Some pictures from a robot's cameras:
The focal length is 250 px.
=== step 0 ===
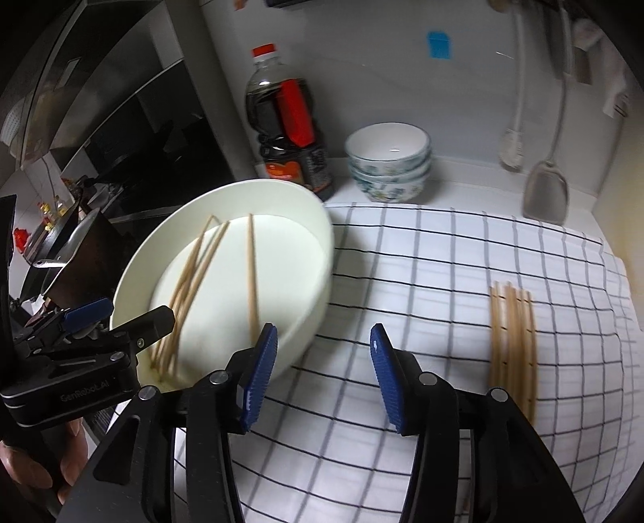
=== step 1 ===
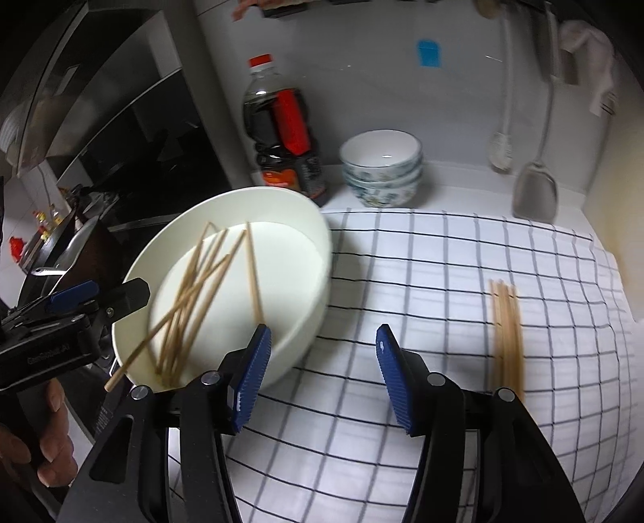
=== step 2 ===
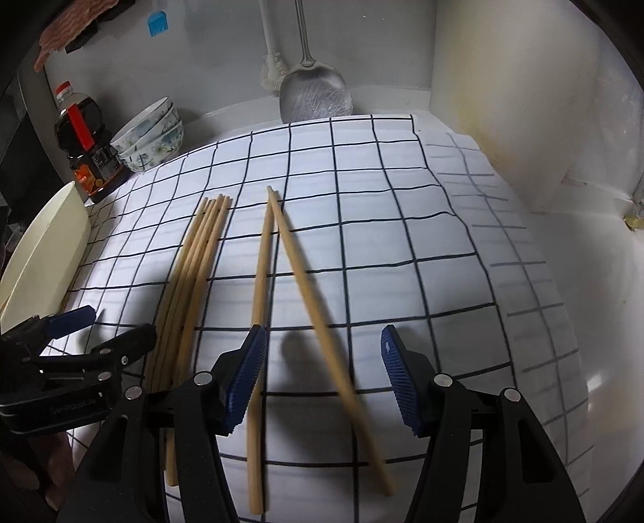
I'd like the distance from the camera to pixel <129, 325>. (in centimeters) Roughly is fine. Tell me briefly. About 15 centimetres.
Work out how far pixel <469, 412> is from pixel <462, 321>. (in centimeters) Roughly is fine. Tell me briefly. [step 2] Straight line: 8 centimetres.
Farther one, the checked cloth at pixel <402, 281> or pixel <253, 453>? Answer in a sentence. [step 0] My answer is the checked cloth at pixel <402, 281>.
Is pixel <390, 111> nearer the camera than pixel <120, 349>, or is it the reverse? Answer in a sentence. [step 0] The closer one is pixel <120, 349>.
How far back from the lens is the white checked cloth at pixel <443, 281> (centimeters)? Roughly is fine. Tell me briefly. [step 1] Approximately 27 centimetres.
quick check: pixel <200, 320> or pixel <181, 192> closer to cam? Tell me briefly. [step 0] Pixel <200, 320>, it seems.
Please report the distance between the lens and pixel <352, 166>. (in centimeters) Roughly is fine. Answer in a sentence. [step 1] The camera is 30 centimetres from pixel <352, 166>.
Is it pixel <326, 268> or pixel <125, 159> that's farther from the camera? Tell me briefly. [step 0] pixel <125, 159>
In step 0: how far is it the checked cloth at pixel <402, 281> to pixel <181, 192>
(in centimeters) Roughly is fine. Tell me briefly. About 48 centimetres.
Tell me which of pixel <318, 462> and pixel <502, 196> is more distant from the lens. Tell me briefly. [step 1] Probably pixel <502, 196>.
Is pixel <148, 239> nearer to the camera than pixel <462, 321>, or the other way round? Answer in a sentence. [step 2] Pixel <462, 321> is nearer.
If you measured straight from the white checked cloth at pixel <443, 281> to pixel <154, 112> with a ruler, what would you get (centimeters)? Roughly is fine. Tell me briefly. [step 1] Around 53 centimetres, point to point.
